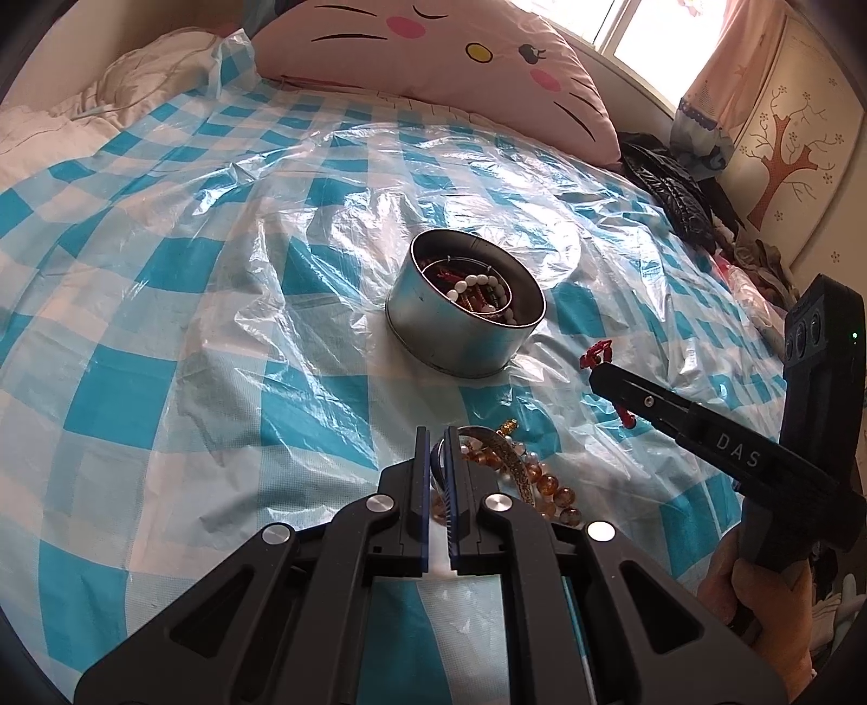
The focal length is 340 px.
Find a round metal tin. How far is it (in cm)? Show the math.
Position in the image: (461, 342)
Opposite edges: (397, 275), (528, 336)
Span in pixels = sqrt((528 - 397)^2 + (336 - 275)^2) = 145 px
Actual span ≈ 8.6 cm
Depth = focal length * actual span / span in pixels = 340 * 8.6 / 145 = 20.2 cm
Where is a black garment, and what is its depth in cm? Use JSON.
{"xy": [672, 201], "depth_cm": 72.5}
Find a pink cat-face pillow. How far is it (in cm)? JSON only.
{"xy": [434, 65], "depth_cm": 59.4}
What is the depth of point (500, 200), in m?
0.410
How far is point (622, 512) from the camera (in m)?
0.153
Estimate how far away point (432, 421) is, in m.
0.177
